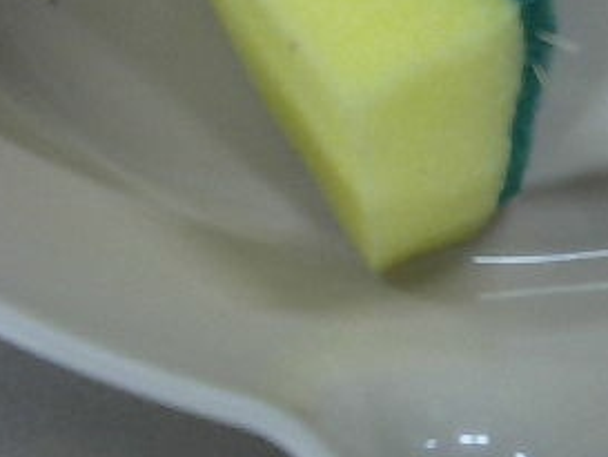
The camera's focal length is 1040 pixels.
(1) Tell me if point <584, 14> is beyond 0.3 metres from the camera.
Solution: no
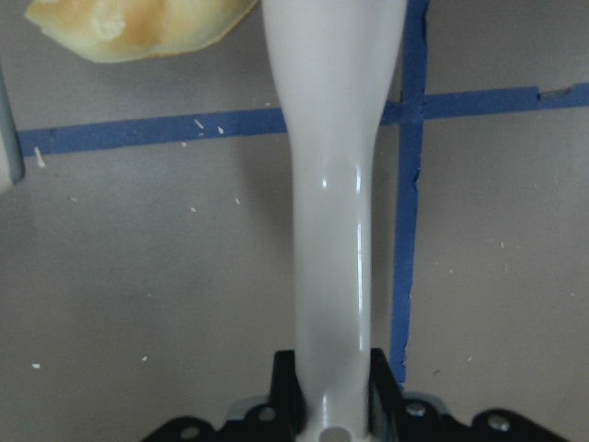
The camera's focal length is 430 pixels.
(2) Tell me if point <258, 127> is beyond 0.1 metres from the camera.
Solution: yes
